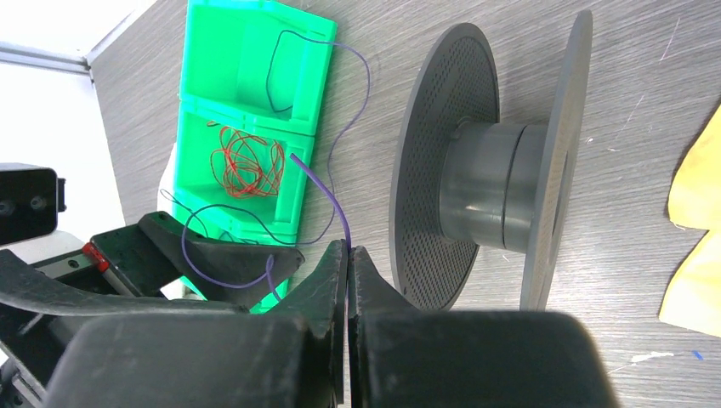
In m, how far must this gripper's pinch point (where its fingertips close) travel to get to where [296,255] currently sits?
0.102

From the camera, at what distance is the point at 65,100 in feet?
2.518

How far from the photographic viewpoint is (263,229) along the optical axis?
0.430 meters

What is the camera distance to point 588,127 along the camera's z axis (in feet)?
0.959

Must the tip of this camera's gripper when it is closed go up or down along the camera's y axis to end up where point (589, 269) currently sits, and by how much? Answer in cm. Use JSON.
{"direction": "down", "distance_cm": 3.3}

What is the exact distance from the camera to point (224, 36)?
46.2 centimetres

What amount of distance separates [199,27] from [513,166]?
0.406 meters

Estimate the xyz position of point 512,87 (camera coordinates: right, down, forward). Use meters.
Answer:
(0.136, -0.106, 0.319)

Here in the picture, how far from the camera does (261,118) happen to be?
390mm

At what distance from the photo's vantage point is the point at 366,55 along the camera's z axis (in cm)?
39.4

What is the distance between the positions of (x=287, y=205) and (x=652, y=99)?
0.349 m

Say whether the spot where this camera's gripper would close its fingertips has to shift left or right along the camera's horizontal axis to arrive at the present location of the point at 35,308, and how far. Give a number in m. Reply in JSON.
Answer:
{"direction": "left", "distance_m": 0.126}

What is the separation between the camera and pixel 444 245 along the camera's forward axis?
0.244 metres

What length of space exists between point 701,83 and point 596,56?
6.8cm

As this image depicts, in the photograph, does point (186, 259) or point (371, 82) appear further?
point (371, 82)

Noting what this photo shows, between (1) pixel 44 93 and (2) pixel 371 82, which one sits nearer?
(2) pixel 371 82

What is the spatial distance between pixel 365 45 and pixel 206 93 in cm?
21.8

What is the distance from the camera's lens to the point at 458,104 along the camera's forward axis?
22.8 cm

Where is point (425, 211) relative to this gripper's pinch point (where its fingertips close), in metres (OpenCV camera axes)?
(0.042, -0.016, 0.059)

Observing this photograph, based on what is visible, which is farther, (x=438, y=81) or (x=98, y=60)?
(x=98, y=60)

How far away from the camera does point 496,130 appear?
219mm

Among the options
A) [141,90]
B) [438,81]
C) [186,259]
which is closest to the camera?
[438,81]

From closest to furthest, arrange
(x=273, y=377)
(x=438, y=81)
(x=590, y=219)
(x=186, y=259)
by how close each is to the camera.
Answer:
(x=273, y=377) < (x=438, y=81) < (x=186, y=259) < (x=590, y=219)

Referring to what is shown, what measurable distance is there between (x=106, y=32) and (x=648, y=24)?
2.771 feet

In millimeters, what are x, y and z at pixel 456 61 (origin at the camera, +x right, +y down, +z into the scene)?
(58, -85, 212)

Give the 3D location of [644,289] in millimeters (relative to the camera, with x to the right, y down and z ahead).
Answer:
(227, 64, 286)

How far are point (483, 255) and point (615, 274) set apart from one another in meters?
0.106
